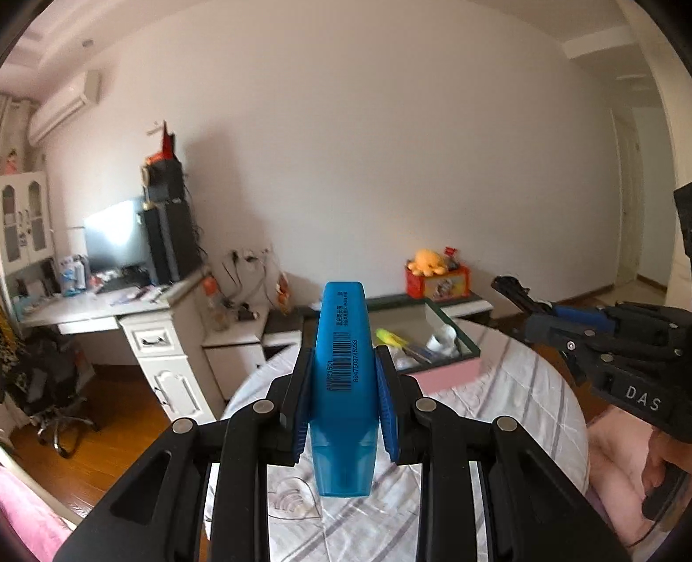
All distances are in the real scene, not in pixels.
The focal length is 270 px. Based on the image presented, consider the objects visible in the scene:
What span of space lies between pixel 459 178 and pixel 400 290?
76.1 cm

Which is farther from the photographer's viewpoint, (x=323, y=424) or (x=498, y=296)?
(x=498, y=296)

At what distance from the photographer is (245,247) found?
4.493ft

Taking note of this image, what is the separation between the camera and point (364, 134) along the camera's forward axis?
1.292m

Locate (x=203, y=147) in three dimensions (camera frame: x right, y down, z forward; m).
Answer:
(-0.757, -0.720, 1.183)

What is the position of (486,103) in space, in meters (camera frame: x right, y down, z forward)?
(0.918, -1.151, 1.303)

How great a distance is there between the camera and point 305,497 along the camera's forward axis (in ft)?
0.727

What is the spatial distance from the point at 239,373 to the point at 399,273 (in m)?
1.012

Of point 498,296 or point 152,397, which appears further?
point 498,296

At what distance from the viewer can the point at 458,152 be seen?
4.526 feet

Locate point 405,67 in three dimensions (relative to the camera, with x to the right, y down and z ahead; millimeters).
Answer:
(354, -1247, 1193)

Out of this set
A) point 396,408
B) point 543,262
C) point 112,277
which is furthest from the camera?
point 543,262

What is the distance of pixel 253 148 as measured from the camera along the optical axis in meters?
1.233

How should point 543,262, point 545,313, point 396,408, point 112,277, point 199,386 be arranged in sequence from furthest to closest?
point 543,262 → point 112,277 → point 199,386 → point 545,313 → point 396,408

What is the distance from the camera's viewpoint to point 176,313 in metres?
0.924

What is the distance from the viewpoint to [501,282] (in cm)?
15.3

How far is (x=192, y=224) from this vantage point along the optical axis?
48.10 inches

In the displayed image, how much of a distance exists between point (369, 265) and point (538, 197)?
136.4 centimetres

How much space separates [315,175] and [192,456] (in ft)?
4.595

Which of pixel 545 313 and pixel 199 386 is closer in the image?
pixel 545 313

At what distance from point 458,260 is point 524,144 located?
1.000 metres

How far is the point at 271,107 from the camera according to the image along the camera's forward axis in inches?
46.49

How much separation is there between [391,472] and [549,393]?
0.271m
